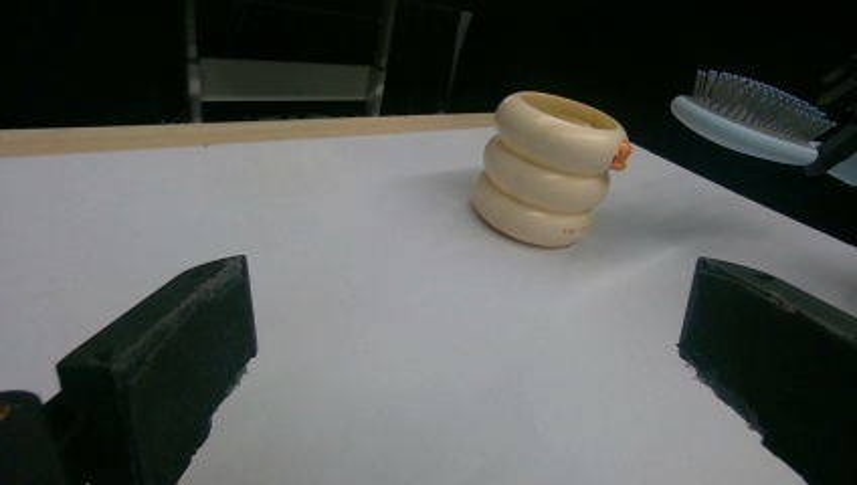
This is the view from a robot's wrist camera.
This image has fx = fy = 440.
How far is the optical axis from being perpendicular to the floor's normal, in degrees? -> 33 deg.
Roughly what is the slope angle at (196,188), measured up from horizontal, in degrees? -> 0 deg.
